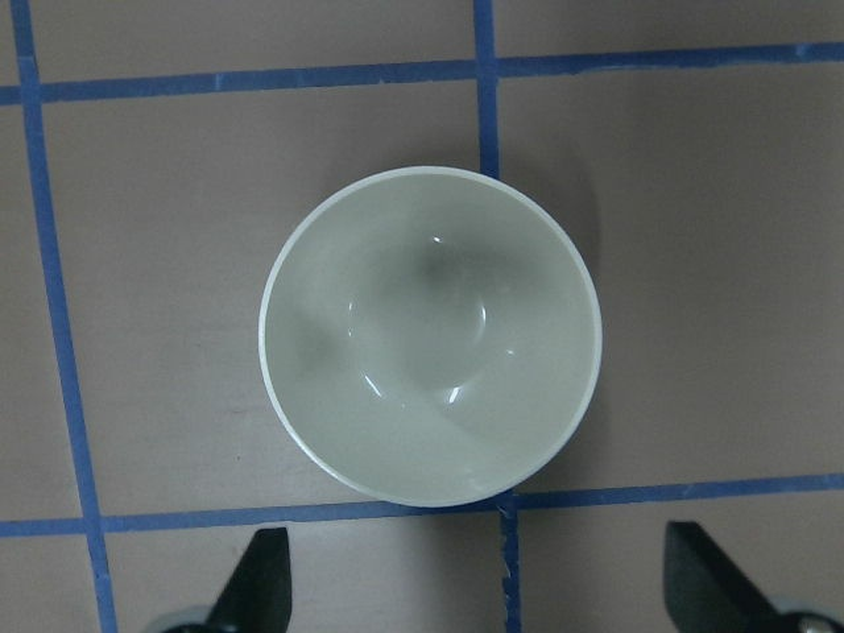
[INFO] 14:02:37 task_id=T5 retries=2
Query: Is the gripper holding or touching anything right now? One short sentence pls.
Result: No, the gripper's fingers are open and not touching anything.
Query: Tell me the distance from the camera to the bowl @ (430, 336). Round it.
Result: Its depth is about 34 cm.
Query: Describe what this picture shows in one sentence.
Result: An empty white bowl sits on a grey-brown surface marked with a grid of blue tape, with two dark gripper fingers at the bottom edge.
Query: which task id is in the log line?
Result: Task T5
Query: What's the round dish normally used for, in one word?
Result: Food
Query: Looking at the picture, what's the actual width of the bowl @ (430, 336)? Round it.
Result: Looks like 15 cm.
